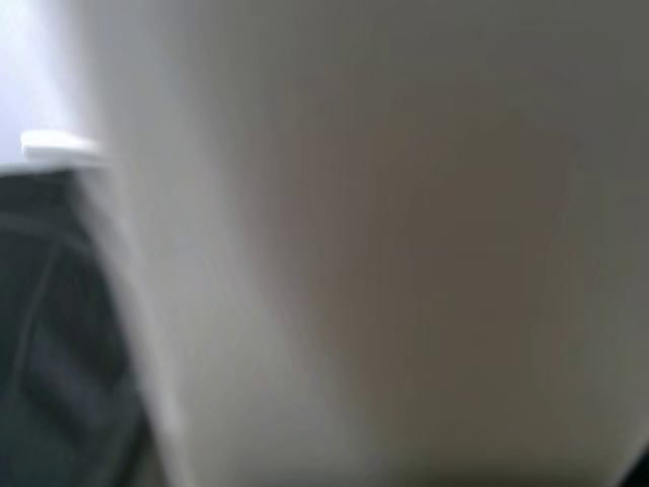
Prompt: the depth at point (x=603, y=454)?
Response: 133 millimeters

Prompt: I want to know how far point (x=315, y=124) is from the camera.
Response: 81 millimeters

Prompt: Which one is less deep in the scene, point (x=586, y=134) or point (x=312, y=82)?
Response: point (x=312, y=82)

